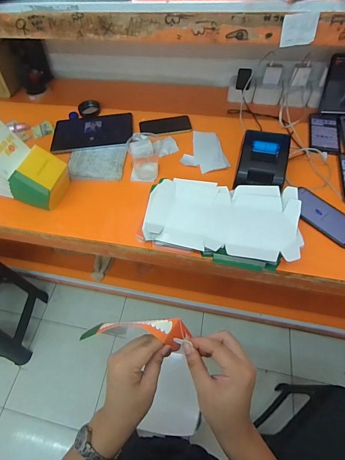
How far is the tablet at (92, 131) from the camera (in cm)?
91.4
